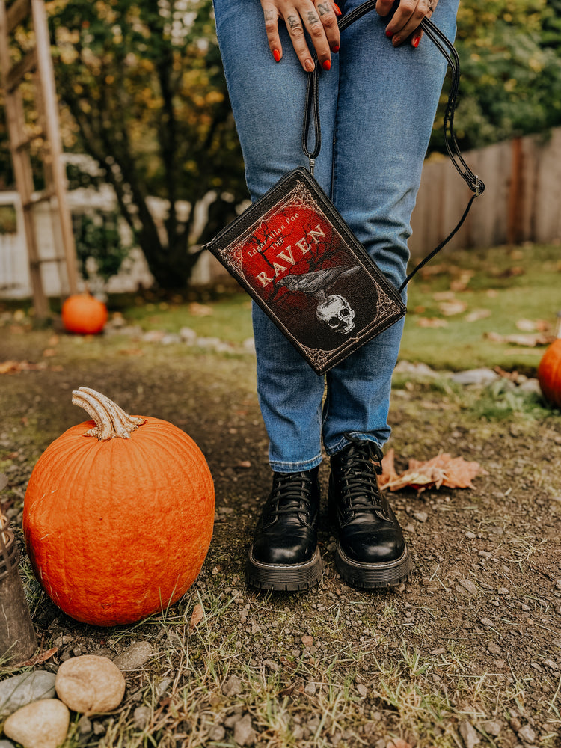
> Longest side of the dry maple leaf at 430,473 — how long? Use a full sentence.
The overall length of the dry maple leaf at 430,473 works out to 19.1 centimeters.
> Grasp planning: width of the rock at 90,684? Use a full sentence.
The rock at 90,684 has a width of 7.9 centimeters.
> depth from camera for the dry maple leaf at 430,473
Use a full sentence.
The dry maple leaf at 430,473 lies at roughly 128.6 centimeters from the camera.
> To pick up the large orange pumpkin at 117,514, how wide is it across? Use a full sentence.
The large orange pumpkin at 117,514 has a width of 26.8 centimeters.
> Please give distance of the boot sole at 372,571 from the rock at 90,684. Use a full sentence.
Taking depth into account, the boot sole at 372,571 and the rock at 90,684 are 39.6 centimeters apart.
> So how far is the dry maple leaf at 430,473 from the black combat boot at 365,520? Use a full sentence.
The Euclidean distance from the dry maple leaf at 430,473 to the black combat boot at 365,520 measures 27.5 centimeters.
